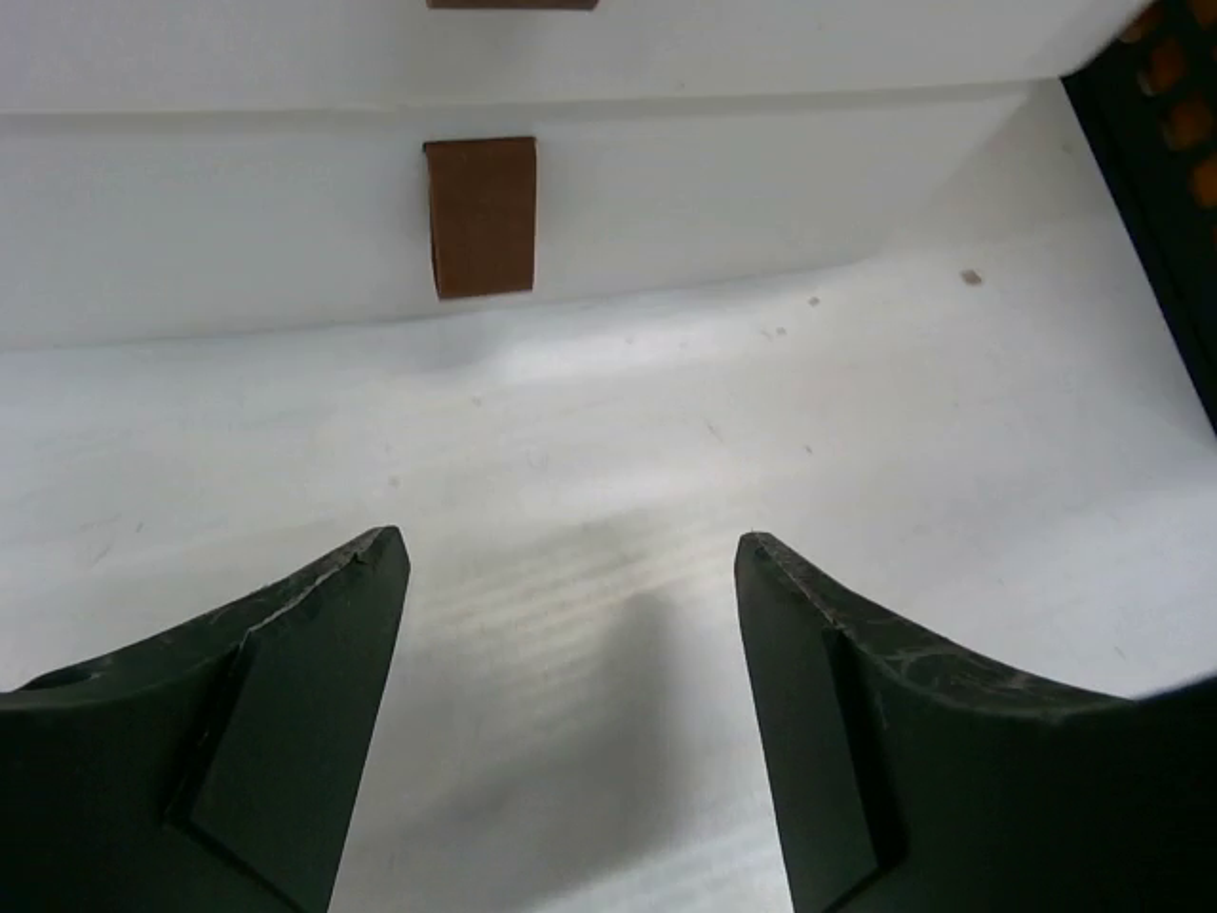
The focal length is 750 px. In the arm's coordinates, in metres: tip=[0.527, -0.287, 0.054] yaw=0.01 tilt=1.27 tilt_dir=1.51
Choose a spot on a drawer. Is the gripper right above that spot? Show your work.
Drawer: pixel (73, 56)
Spot straight below the gripper: (547, 576)
Gap right in the picture ≈ -0.080 m
Gap up in the picture ≈ 0.049 m
Picture right, in the arm's axes = (cos(yaw), sin(yaw)) = (cos(0.01), sin(0.01)) = (1.000, 0.010)
Picture up, in the arm's axes = (-sin(yaw), cos(yaw)) = (-0.010, 1.000)
Move = gap right × picture right + gap up × picture up = -0.080 × (1.000, 0.010) + 0.049 × (-0.010, 1.000) = (-0.080, 0.048) m
New position = tip + move = (0.527, -0.287) + (-0.080, 0.048) = (0.447, -0.239) m
Distance to move = √((-0.080)² + 0.048²) = 0.093 m
Lined up (within 0.02 m)? 0.093 ≥ 0.02, so no
